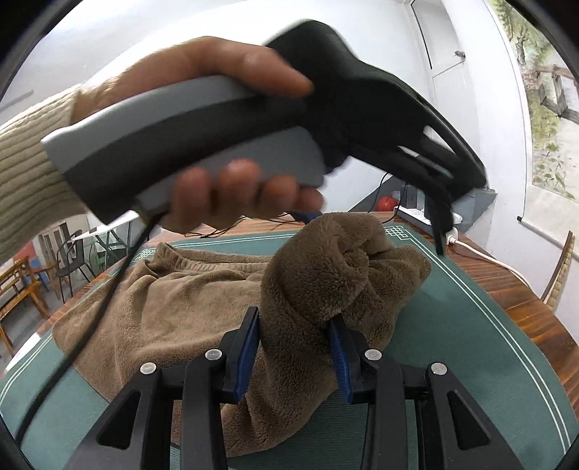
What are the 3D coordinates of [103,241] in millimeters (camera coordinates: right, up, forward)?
(-2080, 155, 1788)

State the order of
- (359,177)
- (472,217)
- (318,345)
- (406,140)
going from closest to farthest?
(406,140), (318,345), (472,217), (359,177)

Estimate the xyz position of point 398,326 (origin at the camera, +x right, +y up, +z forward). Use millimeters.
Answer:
(121, -82, 229)

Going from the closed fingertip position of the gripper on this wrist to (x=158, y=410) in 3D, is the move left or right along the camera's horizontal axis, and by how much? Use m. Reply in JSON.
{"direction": "left", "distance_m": 0.046}

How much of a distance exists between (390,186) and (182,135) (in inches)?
84.44

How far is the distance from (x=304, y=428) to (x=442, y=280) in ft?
0.96

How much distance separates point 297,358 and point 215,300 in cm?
17.4

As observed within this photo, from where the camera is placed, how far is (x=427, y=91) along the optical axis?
1.42 metres

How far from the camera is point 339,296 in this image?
0.10 m

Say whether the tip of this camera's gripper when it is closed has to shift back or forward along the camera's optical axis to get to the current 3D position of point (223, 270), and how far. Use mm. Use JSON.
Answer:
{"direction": "forward", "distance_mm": 175}

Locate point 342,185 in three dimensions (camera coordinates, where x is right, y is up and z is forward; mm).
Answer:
(444, 629, 1910)

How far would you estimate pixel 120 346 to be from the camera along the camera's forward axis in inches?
6.71

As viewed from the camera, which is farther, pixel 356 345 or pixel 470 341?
pixel 470 341

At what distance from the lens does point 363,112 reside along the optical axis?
7.7 centimetres

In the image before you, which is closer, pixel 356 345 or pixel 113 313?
pixel 356 345

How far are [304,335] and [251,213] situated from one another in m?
0.07

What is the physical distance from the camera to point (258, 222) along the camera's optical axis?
27.03 inches

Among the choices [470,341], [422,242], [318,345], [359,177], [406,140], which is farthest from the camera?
[359,177]

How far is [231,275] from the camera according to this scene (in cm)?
30.0

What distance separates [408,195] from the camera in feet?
1.88

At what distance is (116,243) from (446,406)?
2622 mm

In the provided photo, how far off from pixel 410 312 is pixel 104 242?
271.3 centimetres

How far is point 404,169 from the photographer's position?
0.321 feet

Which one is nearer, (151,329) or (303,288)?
(303,288)

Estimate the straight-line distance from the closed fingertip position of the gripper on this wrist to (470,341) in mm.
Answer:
216

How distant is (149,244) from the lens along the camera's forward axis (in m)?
0.62

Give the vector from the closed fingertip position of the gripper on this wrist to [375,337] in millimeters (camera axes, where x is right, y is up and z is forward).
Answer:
(53, -18, 5)
